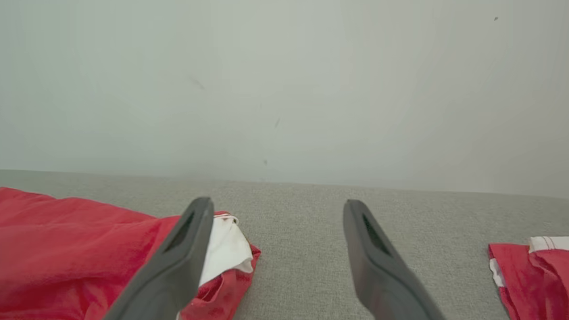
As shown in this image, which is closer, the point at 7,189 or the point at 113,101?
the point at 7,189

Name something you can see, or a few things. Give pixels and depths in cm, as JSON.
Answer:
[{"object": "garment", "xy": [27, 256], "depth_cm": 25.0}]

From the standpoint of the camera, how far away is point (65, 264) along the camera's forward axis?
237 mm

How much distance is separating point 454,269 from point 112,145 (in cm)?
72.1

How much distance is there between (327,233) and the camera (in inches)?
13.35

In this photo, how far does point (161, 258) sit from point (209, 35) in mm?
607

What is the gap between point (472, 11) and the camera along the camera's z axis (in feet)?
1.818

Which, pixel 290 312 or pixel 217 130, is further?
pixel 217 130

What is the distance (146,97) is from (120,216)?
1.460 feet

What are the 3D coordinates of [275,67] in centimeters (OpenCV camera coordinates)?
(-1.9, -17.1, 63.0)

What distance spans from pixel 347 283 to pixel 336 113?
429 mm

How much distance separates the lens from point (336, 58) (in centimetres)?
61.2

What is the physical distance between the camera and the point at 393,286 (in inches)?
2.95

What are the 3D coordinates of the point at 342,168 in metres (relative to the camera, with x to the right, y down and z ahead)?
(0.121, 0.019, 0.704)

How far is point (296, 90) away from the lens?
0.643 meters

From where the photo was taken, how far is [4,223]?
1.049ft

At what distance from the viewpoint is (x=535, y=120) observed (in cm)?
61.2

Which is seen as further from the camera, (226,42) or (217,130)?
(217,130)
